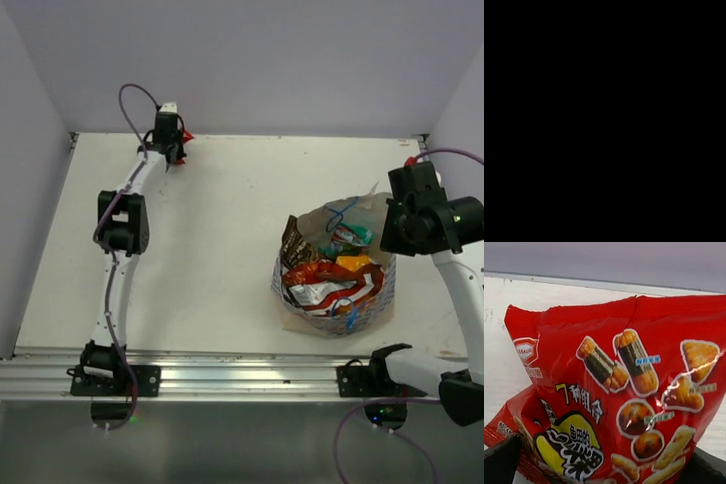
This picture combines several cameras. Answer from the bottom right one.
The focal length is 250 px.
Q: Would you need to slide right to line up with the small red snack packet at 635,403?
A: Yes.
